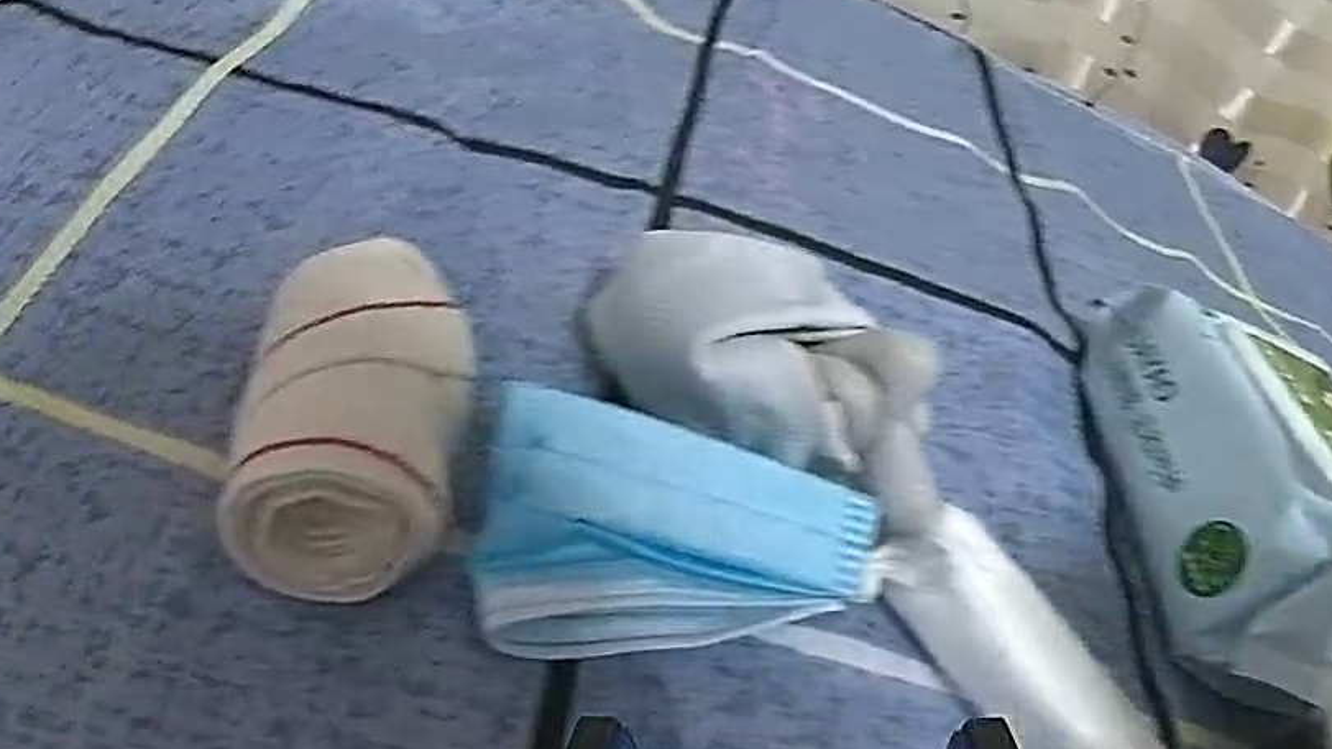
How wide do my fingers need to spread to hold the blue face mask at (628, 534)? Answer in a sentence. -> It's about 46 mm across.
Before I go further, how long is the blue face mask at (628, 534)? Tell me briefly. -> Somewhere around 85 mm.
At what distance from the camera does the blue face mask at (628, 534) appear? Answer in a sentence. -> The camera is 202 mm from the blue face mask at (628, 534).
